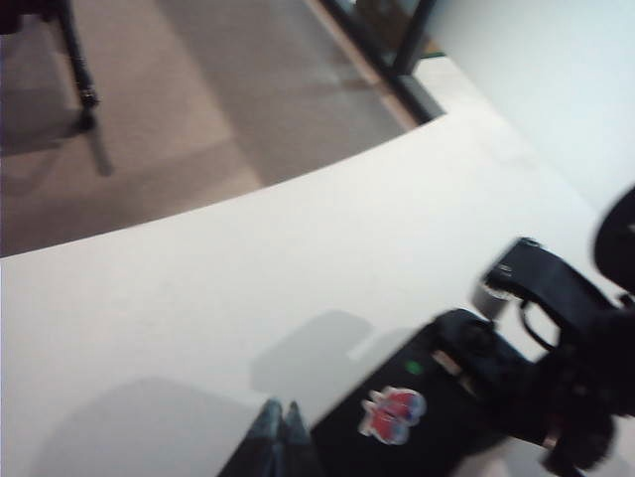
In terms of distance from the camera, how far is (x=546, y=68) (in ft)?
3.948

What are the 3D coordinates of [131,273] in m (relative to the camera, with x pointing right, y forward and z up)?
(-0.147, 0.342, -0.026)

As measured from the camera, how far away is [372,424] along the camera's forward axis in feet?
0.987

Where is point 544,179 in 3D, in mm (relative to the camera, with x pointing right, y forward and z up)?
(261, 541, 72)

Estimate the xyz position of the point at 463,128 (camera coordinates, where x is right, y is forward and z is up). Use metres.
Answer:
(0.170, 0.557, 0.137)

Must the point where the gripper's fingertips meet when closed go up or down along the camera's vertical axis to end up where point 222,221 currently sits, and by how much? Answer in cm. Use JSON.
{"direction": "up", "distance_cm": 5.4}

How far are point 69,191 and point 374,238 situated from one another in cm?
106.1

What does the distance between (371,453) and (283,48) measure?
68.11 inches

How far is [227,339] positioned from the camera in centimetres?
33.5

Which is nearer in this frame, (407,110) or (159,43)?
(159,43)

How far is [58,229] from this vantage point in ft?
3.711

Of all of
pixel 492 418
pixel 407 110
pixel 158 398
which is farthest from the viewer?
pixel 407 110

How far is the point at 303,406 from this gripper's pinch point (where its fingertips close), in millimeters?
243

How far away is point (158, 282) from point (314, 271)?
0.412ft

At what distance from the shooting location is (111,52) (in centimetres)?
150.9

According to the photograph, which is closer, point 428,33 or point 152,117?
point 152,117

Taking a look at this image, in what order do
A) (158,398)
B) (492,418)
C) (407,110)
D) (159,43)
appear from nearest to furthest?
(158,398) → (492,418) → (159,43) → (407,110)

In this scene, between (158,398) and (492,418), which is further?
(492,418)

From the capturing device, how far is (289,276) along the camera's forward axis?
1.243ft

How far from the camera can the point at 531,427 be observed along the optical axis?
311 mm

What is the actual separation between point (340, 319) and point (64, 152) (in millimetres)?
1191

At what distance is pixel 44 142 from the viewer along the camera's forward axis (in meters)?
1.256

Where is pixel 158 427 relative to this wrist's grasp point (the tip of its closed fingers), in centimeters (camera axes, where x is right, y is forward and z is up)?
(-9.8, 19.6, -8.3)

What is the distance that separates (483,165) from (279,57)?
1392 millimetres

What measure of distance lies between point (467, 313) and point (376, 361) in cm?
8.2

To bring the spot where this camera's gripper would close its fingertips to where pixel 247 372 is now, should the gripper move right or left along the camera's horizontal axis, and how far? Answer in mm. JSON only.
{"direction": "left", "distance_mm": 47}

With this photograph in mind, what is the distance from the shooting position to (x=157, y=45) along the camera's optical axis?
5.196 ft
